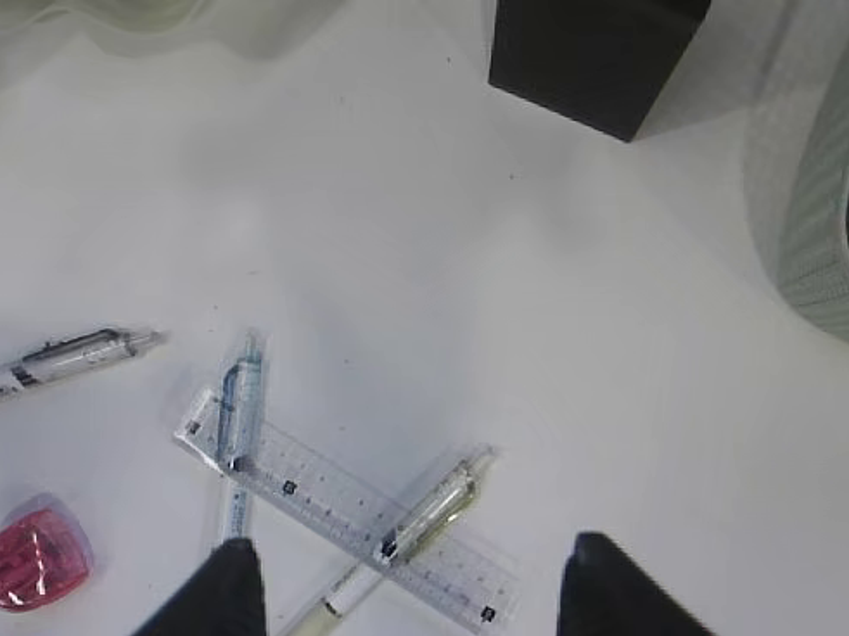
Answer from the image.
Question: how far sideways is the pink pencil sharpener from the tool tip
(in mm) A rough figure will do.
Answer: left 154 millimetres

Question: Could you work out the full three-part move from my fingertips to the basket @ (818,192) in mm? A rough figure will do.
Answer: right 156 millimetres, then up 6 millimetres, then forward 213 millimetres

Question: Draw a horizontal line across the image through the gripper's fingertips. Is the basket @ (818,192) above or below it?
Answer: above

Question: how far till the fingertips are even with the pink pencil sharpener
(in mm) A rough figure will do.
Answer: 202 millimetres

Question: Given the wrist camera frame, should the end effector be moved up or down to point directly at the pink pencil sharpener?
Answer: down

